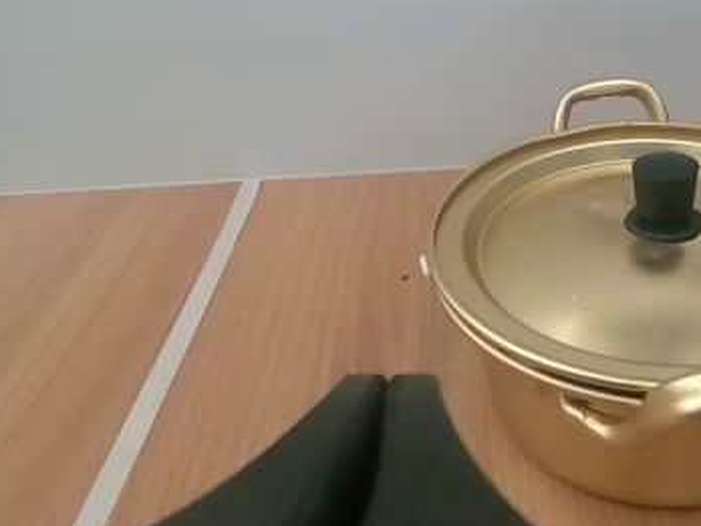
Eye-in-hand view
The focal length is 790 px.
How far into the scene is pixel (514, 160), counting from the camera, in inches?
13.0 in
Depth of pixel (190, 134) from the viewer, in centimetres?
50.5 cm
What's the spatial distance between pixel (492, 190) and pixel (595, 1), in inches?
7.0 in
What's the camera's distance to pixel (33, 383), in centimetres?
37.4 cm
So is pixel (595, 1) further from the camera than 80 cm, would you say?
No
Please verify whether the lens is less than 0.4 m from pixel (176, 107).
No
